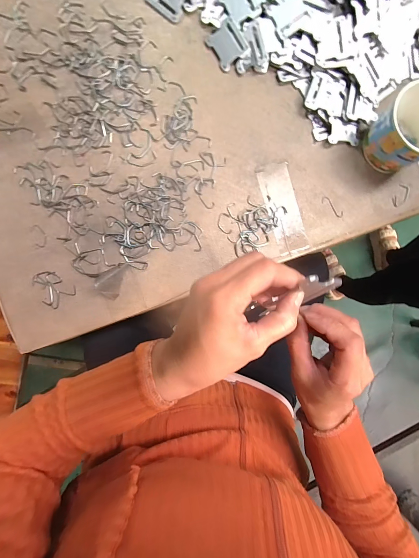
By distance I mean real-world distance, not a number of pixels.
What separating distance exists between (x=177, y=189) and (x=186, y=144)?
6.3 centimetres

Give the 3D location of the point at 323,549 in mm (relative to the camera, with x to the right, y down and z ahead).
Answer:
(81, 191, 186)

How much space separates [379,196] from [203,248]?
27.4cm

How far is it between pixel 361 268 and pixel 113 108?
1192mm

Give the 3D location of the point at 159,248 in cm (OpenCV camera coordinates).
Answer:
(-6.6, -4.1, 36.6)

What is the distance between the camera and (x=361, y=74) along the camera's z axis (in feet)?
1.197

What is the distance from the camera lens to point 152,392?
200 millimetres

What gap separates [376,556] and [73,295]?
0.434 metres

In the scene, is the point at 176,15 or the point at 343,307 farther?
the point at 343,307

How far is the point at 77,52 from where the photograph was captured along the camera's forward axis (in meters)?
0.362

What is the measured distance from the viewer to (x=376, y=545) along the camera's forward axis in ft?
0.862

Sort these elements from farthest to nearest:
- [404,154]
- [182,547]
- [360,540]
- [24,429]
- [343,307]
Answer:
[343,307] → [404,154] → [360,540] → [24,429] → [182,547]

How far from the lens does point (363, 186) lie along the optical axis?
39.3 centimetres

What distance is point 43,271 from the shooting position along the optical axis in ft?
1.158

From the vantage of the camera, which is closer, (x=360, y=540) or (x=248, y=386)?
(x=360, y=540)

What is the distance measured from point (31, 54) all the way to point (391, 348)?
152.5 cm

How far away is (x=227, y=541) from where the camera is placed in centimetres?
17.1

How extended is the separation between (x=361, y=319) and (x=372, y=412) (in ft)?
1.424

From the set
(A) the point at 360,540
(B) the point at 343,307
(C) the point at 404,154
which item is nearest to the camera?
(A) the point at 360,540

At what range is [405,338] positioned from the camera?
1225 mm

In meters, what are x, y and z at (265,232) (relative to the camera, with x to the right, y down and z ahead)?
(0.080, -0.065, 0.379)

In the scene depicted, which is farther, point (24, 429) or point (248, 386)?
point (248, 386)

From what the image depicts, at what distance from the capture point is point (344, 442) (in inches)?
10.21
